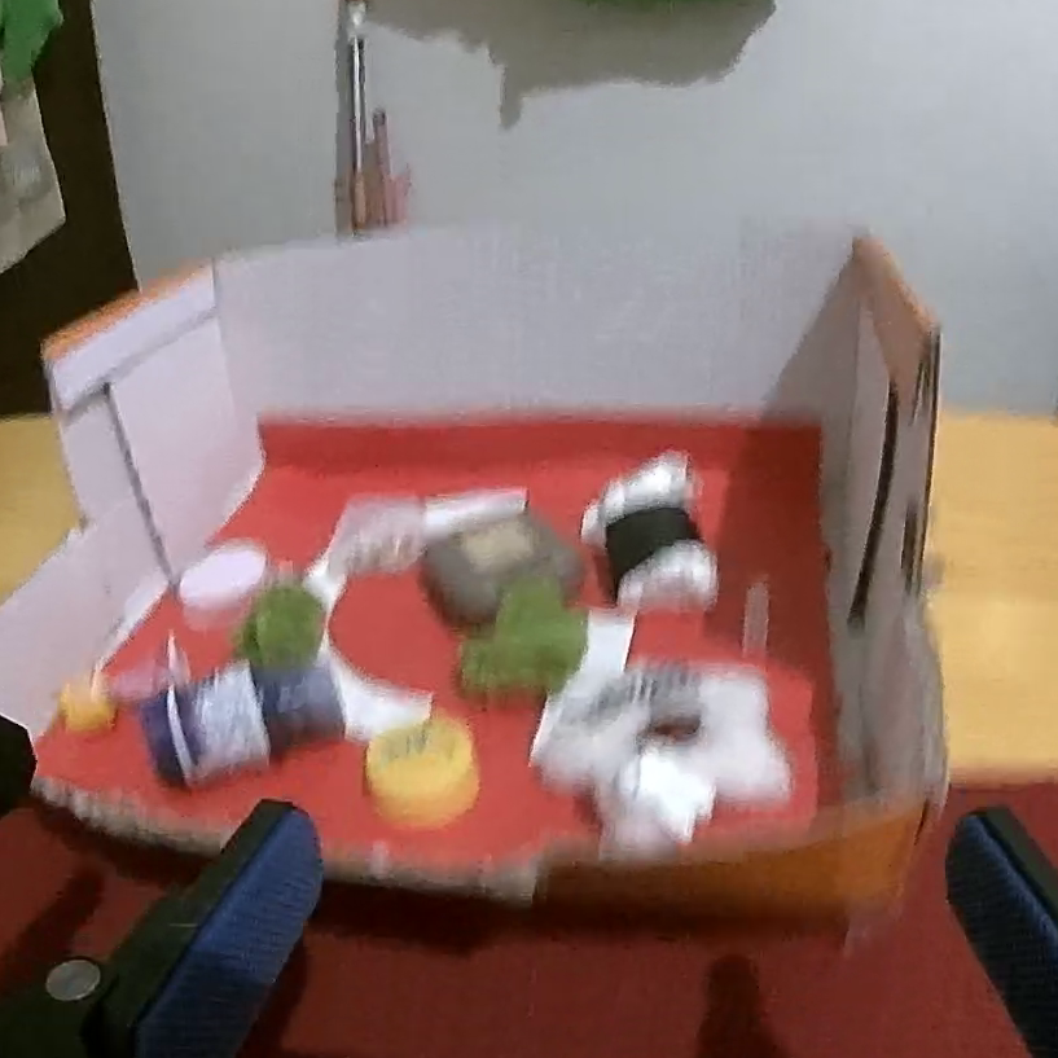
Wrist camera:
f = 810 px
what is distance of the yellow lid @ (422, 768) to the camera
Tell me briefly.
It's 182 mm away.
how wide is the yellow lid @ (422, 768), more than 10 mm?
yes
